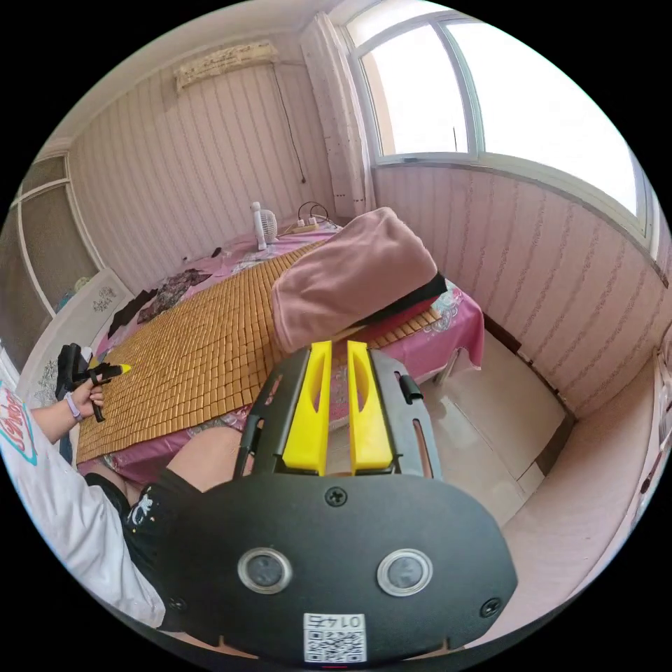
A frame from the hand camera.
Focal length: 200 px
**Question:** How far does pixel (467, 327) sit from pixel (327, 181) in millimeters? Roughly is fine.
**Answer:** roughly 2527 millimeters

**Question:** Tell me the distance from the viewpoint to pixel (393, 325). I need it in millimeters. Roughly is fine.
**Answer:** roughly 559 millimeters

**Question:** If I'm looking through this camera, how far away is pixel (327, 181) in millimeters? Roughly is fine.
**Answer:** roughly 2033 millimeters

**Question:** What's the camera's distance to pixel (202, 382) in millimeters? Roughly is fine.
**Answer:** roughly 555 millimeters

